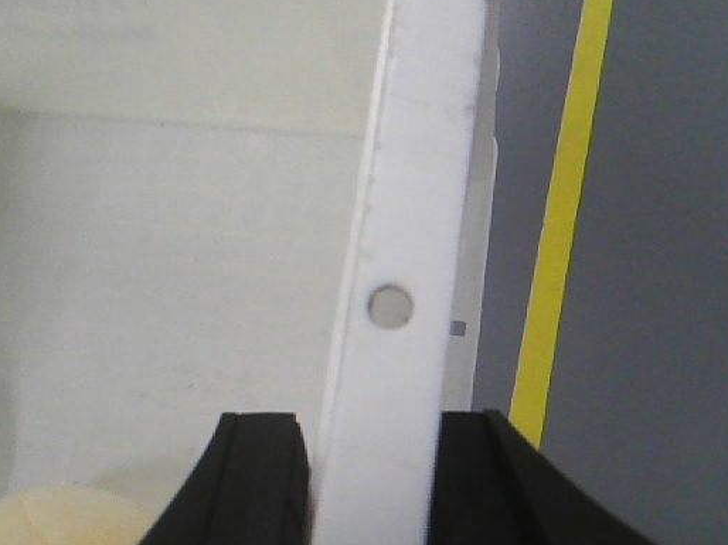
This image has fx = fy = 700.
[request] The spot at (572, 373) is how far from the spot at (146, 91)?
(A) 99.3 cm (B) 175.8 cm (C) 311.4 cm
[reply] (A) 99.3 cm
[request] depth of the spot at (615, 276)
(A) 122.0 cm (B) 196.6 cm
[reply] (A) 122.0 cm
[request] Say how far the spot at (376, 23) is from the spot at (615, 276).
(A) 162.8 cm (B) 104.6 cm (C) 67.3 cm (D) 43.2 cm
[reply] (B) 104.6 cm
